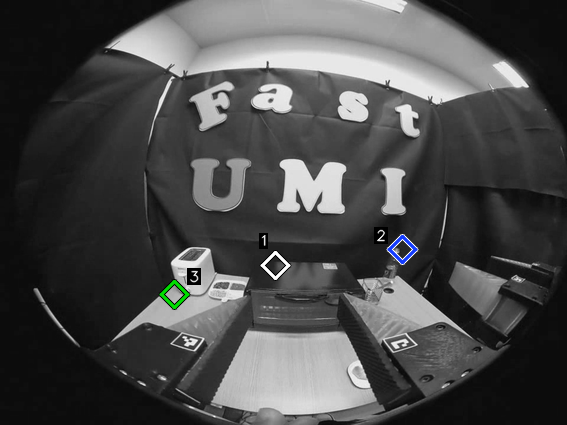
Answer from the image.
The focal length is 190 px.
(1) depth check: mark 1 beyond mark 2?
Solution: no
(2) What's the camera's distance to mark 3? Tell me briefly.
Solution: The distance from the camera to mark 3 is 58.5 centimetres.
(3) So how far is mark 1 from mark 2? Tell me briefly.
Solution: Mark 1 and mark 2 are 75.4 centimetres apart.
